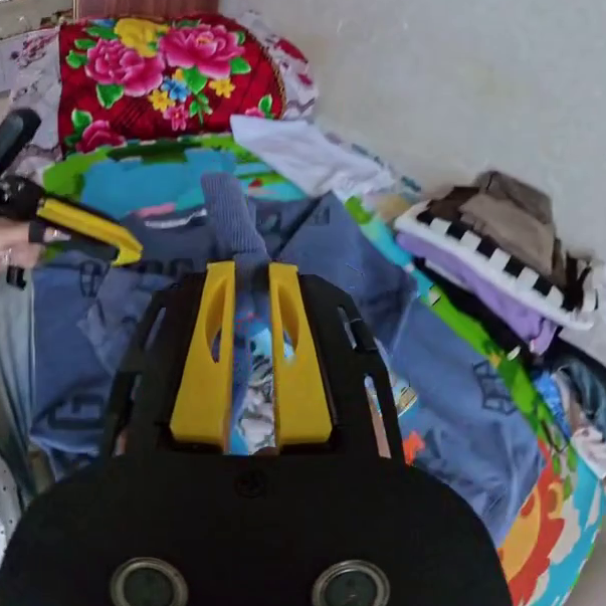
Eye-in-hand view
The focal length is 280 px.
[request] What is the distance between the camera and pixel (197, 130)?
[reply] 557 mm
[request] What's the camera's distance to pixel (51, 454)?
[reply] 175 mm
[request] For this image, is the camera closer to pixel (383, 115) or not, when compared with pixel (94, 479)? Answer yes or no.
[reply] no
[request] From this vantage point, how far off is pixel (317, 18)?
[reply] 614 mm
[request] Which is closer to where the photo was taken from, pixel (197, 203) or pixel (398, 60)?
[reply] pixel (197, 203)
